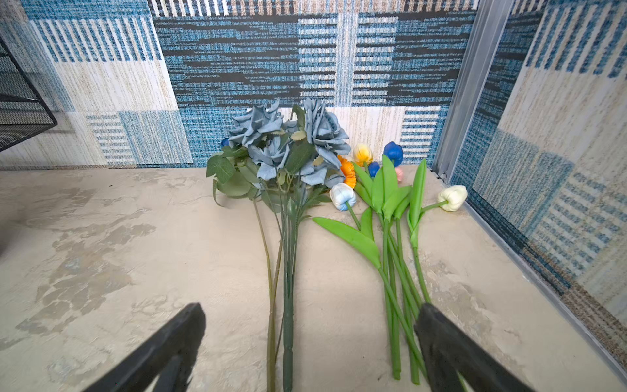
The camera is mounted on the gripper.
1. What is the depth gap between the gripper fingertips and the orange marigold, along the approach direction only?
0.285 m
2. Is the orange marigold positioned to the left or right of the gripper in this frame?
Right
